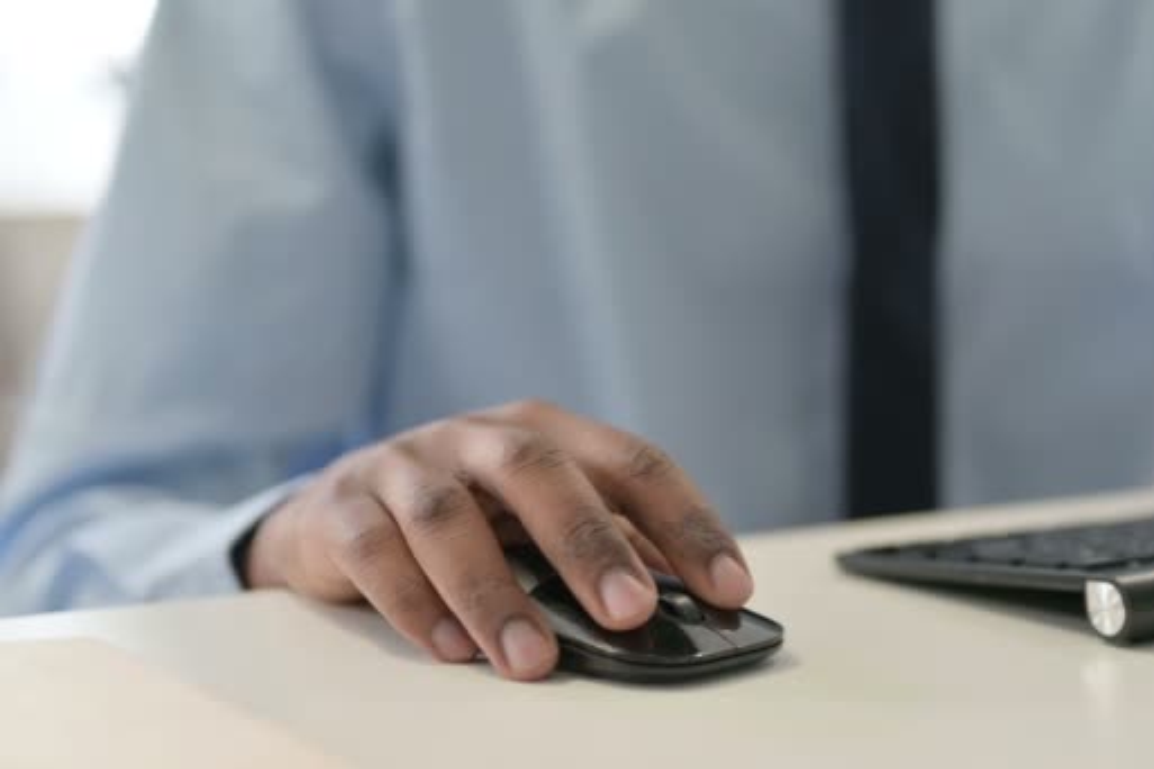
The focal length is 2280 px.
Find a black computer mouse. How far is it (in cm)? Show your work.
Position in the image: (653, 641)
Endpoints: (529, 594), (777, 650)
Size in the image = √((777 − 529)² + (650 − 594)²) = 254 px
Real size ≈ 8.2 cm
Distance = focal length × real size / size in the image = 2280 × 8.2 / 254 = 73.6 cm
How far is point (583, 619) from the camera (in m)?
0.747
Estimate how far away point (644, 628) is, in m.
0.742
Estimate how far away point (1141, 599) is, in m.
0.768
